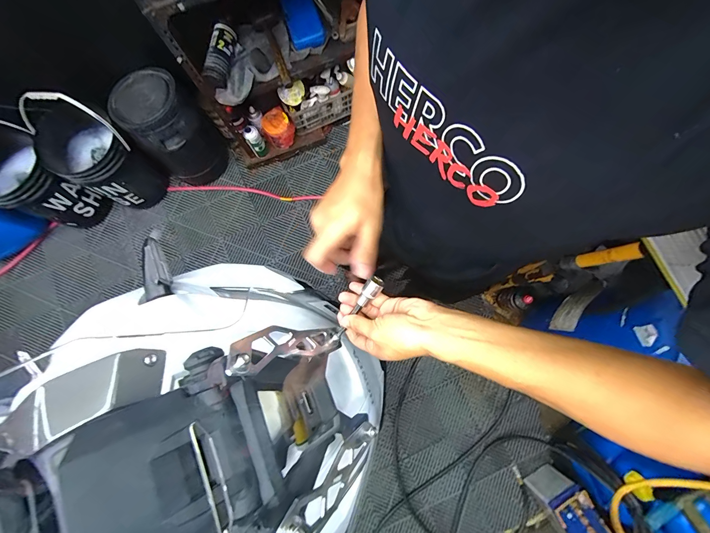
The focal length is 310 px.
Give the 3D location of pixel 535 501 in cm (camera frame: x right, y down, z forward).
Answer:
(70.6, 91.9, 119.4)

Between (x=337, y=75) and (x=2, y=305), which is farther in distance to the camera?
(x=2, y=305)

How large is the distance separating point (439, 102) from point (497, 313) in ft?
4.285

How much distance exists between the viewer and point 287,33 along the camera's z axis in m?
1.114

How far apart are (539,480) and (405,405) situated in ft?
1.809

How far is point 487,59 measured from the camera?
0.553ft

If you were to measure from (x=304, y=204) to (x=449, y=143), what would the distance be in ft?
4.144

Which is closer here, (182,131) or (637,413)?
(637,413)

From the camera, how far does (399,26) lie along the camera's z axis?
20.7 centimetres

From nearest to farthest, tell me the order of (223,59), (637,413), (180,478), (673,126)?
1. (673,126)
2. (637,413)
3. (180,478)
4. (223,59)

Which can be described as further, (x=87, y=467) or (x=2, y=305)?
(x=2, y=305)

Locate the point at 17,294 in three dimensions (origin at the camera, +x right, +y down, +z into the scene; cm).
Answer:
(-156.1, 12.9, 141.3)

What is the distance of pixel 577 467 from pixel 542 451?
117 millimetres

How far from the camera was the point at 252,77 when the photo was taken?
3.439 ft

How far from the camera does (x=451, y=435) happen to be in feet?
4.143

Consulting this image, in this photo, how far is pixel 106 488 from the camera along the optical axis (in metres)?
0.255

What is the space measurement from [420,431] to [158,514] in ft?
3.881

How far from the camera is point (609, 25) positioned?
5.03 inches

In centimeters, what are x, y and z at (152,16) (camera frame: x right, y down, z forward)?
(-48.4, -59.7, 73.1)

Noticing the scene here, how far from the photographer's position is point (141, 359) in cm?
37.2

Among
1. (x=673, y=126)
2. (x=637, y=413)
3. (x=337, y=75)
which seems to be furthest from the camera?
(x=337, y=75)

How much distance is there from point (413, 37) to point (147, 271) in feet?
1.390

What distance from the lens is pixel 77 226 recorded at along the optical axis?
1.386 metres
